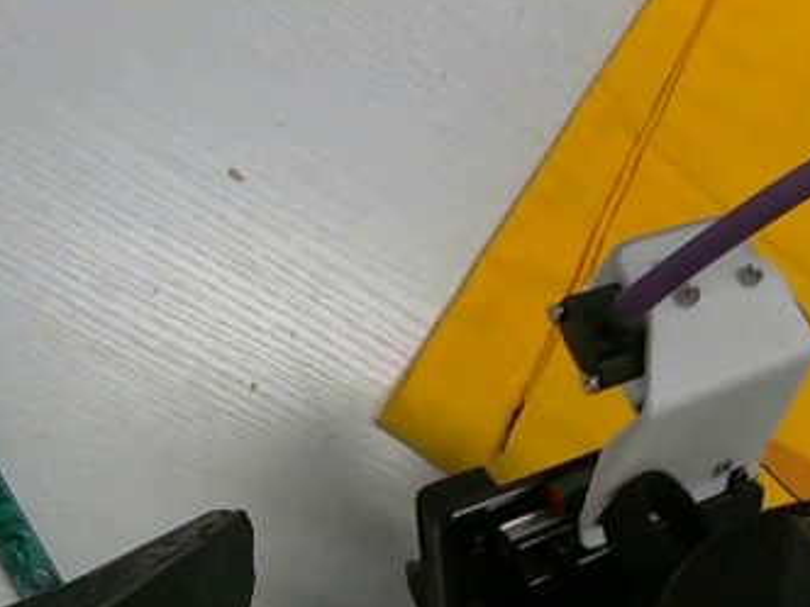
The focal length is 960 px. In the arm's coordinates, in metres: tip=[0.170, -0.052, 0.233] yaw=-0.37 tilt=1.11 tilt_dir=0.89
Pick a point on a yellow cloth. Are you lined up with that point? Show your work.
Yellow cloth: at (772, 47)
Going straight down, the gripper lands at: (207, 550)
Gap right in the image ≈ 0.261 m
Gap up in the image ≈ 0.258 m
Image right, in the arm's axes = (cos(yaw), sin(yaw)) = (cos(-0.37), sin(-0.37)) = (0.932, -0.362)
Image up, in the arm's axes = (-sin(yaw), cos(yaw)) = (0.362, 0.932)
Move = gap right × image right + gap up × image up = 0.261 × (0.932, -0.362) + 0.258 × (0.362, 0.932) = (0.337, 0.146) m
Goal = tip + move = (0.170, -0.052) + (0.337, 0.146) = (0.507, 0.094) m
Distance to move = √(0.337² + 0.146²) = 0.367 m
Lined up (within 0.02 m)? 0.367 ≥ 0.02, so no
